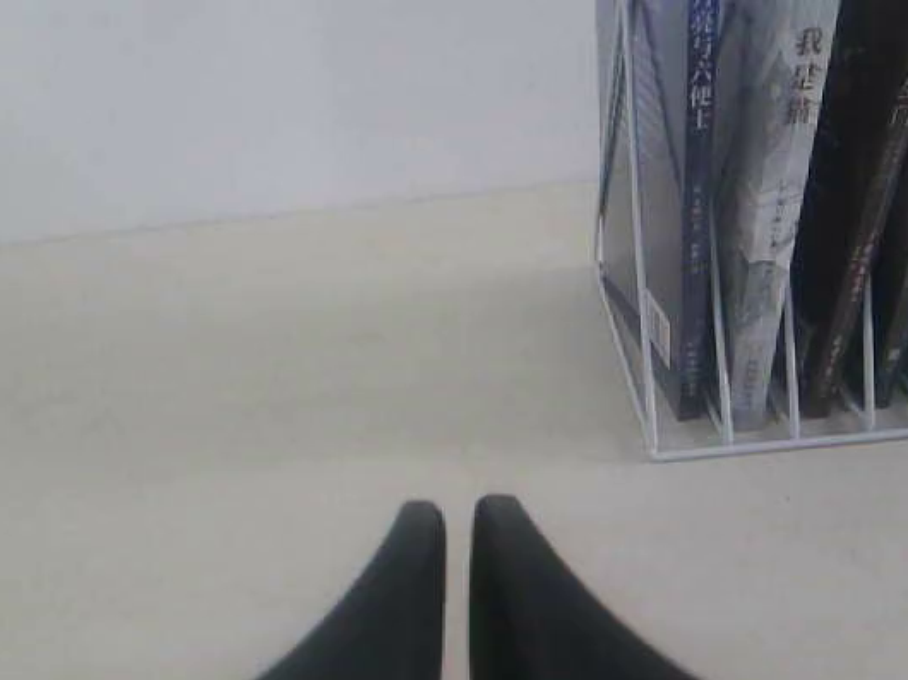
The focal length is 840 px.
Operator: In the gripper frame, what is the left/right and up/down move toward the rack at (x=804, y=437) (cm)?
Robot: Right: 16.0 centimetres and down: 9.5 centimetres.
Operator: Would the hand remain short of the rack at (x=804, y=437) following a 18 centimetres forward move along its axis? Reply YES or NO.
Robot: YES.
